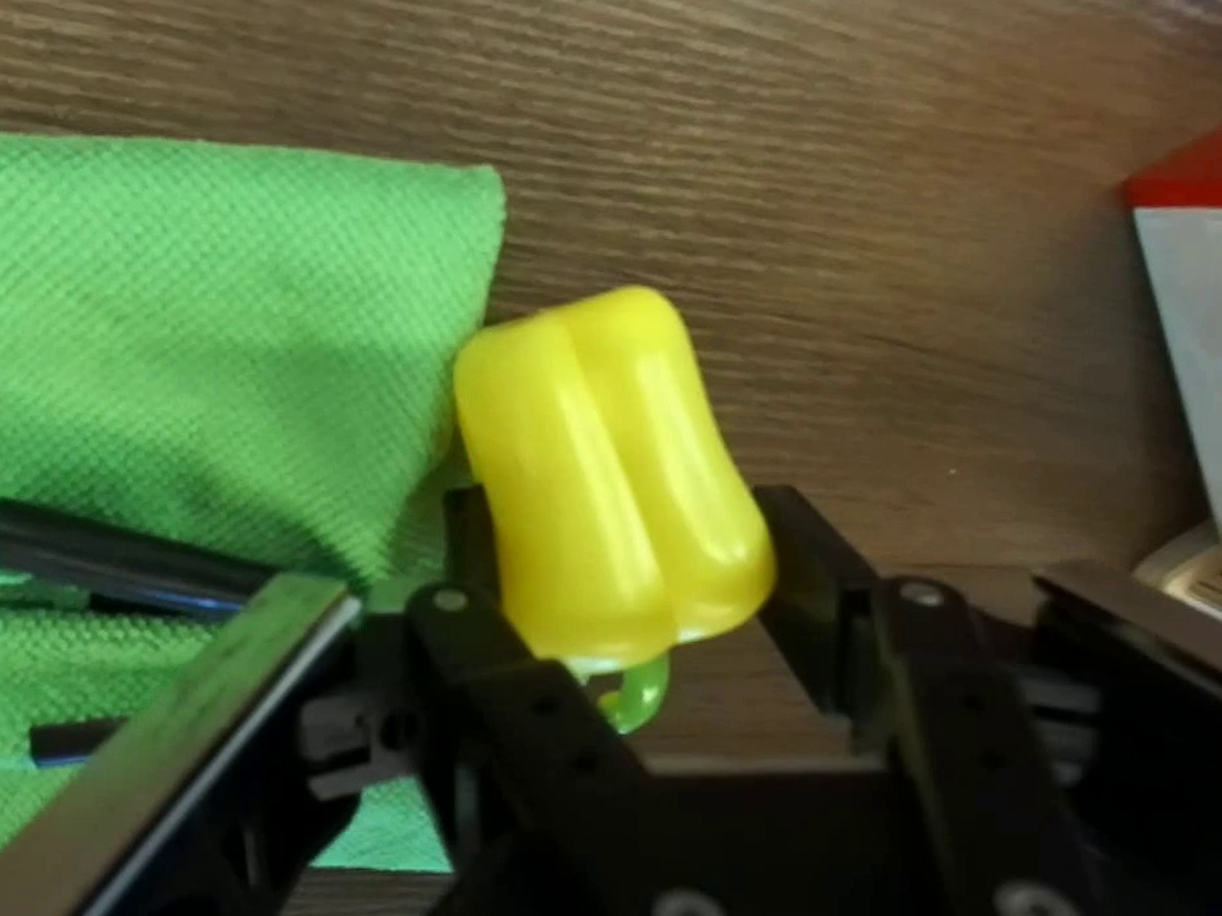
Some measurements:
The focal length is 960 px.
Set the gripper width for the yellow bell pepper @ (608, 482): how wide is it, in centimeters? roughly 4.0 cm
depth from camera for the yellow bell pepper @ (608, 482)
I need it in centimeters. Roughly 15.0 cm.
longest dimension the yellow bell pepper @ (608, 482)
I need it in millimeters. 59 mm.
